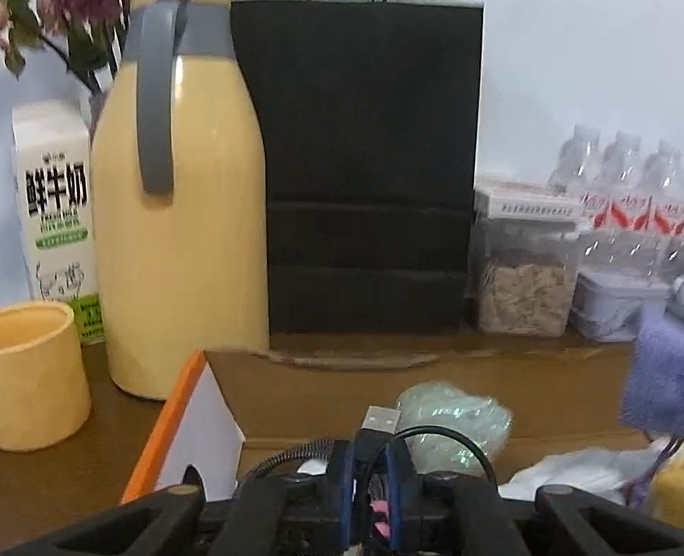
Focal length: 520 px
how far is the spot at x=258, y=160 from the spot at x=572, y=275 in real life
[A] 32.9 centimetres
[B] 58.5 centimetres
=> A
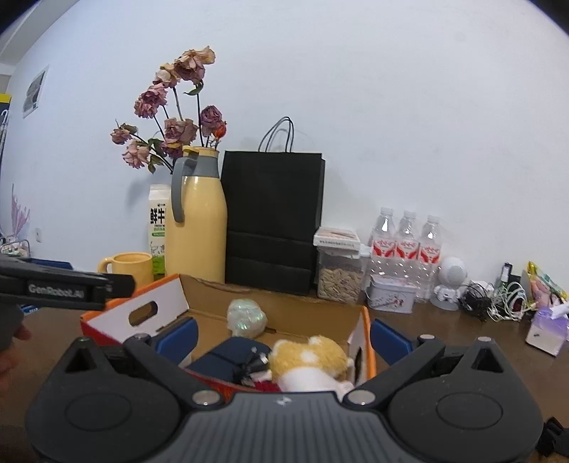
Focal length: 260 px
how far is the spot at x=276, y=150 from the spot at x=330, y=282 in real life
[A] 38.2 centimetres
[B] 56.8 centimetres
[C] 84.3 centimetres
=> A
